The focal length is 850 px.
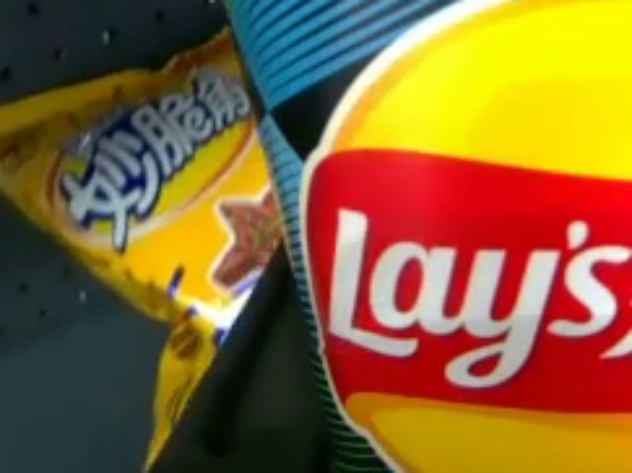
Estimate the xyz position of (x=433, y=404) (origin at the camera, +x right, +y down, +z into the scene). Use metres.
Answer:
(0.009, 0.012, 0.062)

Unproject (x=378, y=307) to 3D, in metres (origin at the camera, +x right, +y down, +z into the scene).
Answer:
(0.005, 0.005, 0.061)

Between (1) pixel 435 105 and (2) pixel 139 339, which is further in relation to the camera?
(2) pixel 139 339

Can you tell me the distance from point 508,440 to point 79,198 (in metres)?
0.36

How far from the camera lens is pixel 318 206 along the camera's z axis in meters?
0.06

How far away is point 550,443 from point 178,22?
0.41 m

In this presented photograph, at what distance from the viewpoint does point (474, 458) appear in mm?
63

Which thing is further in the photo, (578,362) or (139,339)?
(139,339)

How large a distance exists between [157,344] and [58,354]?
0.06m

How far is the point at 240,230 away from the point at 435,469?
1.066 ft

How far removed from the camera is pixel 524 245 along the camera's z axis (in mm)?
54

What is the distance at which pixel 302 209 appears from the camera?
0.06m

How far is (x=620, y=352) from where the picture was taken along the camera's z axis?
0.06m

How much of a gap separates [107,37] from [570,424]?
40.7cm

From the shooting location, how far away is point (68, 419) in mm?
485

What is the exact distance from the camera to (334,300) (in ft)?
0.21

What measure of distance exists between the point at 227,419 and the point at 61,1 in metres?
0.37

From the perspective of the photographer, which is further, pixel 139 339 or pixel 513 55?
pixel 139 339

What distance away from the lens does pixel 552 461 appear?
0.200 ft

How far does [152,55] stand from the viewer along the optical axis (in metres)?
0.44

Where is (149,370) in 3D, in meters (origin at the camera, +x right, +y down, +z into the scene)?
(-0.090, 0.075, 0.495)
